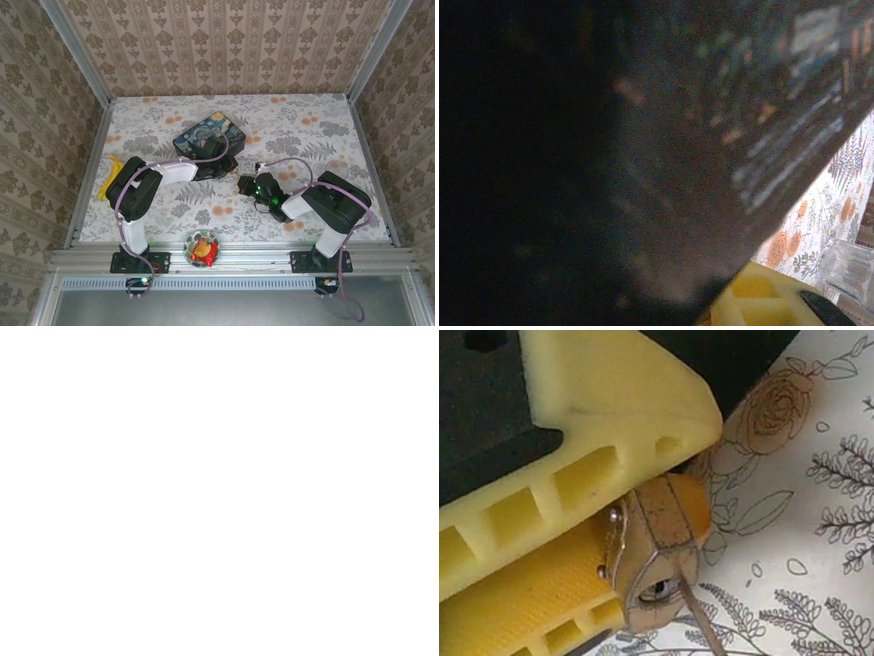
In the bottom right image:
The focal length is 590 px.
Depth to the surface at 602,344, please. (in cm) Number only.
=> 9.5
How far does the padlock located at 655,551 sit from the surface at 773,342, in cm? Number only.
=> 9.5
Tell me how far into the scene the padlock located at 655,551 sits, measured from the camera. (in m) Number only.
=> 0.095
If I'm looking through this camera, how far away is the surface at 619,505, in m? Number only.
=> 0.103
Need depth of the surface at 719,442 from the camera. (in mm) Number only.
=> 180
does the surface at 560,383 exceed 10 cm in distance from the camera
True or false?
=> False
